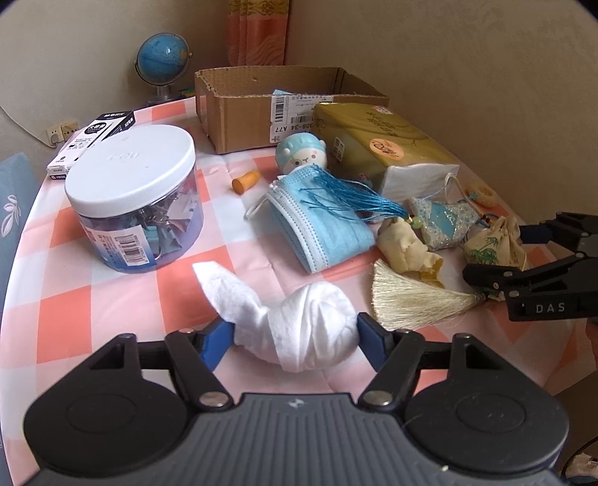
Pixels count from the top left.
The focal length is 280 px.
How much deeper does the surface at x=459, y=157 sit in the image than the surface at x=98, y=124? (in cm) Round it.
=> Roughly 6 centimeters
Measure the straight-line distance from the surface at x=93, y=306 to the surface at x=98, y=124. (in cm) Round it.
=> Roughly 31 centimeters
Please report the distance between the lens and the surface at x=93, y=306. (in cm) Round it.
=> Roughly 16 centimeters
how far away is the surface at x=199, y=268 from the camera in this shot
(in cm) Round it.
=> Roughly 14 centimeters
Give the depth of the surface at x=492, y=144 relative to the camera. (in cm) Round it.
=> Roughly 30 centimeters
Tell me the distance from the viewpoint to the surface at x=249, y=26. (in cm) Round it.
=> Roughly 62 centimeters
